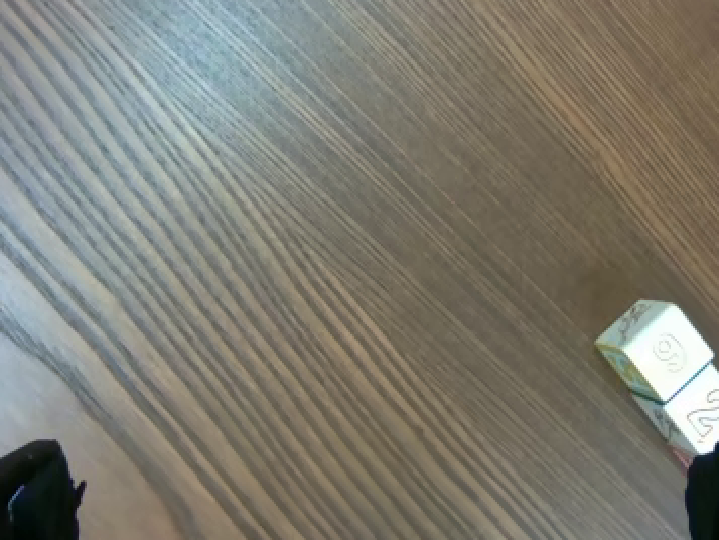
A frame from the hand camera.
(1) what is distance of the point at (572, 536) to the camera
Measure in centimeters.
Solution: I'd estimate 29.5 centimeters.
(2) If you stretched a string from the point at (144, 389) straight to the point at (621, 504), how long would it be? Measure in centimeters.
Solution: Just about 21.8 centimeters.
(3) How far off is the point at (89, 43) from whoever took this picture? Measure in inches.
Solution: Roughly 10.6 inches from the viewpoint.
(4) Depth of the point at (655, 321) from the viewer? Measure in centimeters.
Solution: Somewhere near 26.5 centimeters.
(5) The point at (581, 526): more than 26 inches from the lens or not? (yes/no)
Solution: no
